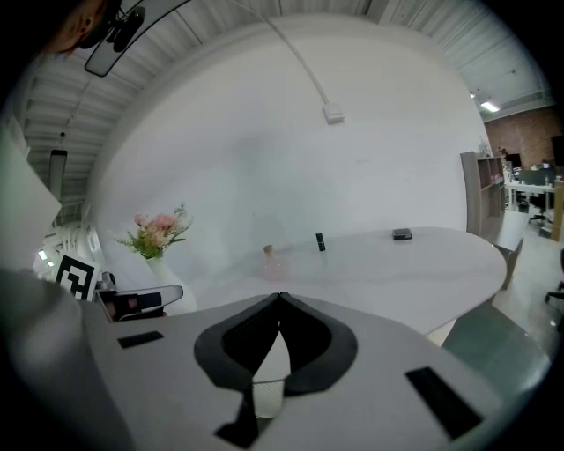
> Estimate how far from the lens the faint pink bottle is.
The faint pink bottle sits 41.0 centimeters from the camera.
